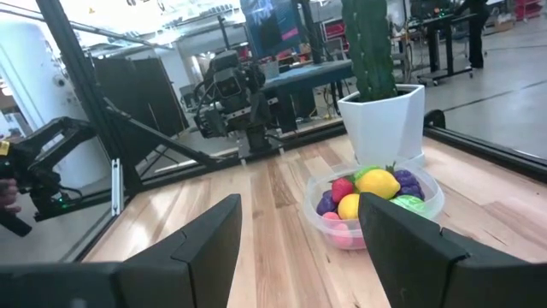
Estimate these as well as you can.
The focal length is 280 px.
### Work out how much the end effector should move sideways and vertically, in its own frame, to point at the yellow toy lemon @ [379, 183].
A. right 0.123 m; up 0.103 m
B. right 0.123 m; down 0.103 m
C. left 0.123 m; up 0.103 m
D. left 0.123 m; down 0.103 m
B

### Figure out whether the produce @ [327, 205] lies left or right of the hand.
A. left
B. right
B

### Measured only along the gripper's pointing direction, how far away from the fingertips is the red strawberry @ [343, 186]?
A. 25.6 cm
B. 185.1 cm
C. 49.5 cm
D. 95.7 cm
A

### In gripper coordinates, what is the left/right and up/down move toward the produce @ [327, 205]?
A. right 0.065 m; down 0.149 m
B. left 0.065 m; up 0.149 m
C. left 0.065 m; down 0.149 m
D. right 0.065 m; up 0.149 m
A

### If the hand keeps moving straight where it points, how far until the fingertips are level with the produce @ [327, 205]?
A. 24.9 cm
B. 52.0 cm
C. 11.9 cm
A

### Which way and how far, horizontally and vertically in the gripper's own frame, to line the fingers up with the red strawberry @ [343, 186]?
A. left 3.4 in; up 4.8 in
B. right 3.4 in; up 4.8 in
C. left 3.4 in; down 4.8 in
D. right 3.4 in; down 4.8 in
D

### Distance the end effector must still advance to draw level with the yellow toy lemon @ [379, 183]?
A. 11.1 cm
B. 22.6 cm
B

